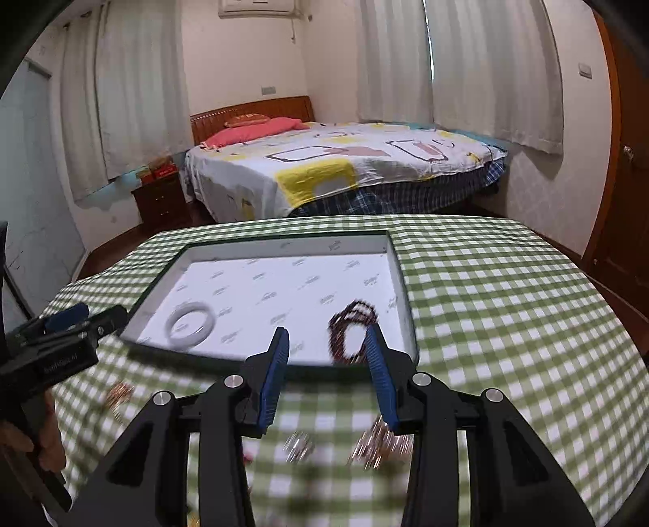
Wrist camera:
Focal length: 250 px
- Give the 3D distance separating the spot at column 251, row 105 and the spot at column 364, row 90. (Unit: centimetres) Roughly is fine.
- It's about 120 centimeters.
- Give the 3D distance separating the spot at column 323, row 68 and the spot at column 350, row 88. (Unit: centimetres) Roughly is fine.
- It's about 50 centimeters.
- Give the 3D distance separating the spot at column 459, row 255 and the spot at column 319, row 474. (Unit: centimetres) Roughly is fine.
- It's about 33 centimeters.
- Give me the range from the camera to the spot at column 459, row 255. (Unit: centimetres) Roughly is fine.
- Close to 34 centimeters.
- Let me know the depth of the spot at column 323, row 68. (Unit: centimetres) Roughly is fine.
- 201 centimeters from the camera.
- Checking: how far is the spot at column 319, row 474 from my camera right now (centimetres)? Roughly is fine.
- Looks like 14 centimeters.
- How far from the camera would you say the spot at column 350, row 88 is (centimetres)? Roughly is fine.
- It's roughly 192 centimeters from the lens.
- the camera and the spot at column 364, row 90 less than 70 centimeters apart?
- Nope
